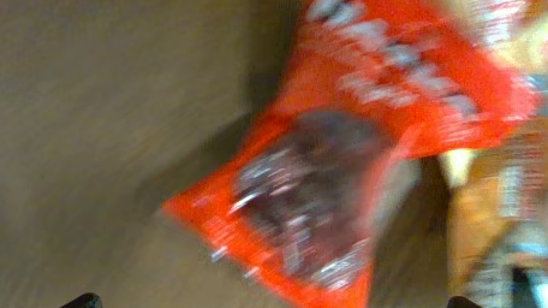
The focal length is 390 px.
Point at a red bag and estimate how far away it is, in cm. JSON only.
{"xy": [397, 94], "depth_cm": 17.1}
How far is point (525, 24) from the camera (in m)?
0.18
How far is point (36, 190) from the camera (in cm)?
21.6
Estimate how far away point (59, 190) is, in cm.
21.6
